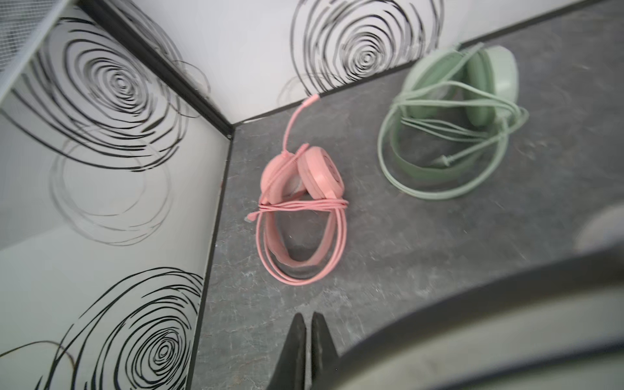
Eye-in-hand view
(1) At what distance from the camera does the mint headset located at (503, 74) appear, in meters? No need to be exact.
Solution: roughly 0.29 meters
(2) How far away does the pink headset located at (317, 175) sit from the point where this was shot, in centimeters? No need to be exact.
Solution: roughly 35 centimeters
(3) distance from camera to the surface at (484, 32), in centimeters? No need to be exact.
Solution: roughly 44 centimeters
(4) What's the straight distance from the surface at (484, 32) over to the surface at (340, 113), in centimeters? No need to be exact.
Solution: roughly 32 centimeters
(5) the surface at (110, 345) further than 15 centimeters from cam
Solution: yes
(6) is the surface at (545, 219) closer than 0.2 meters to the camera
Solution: no
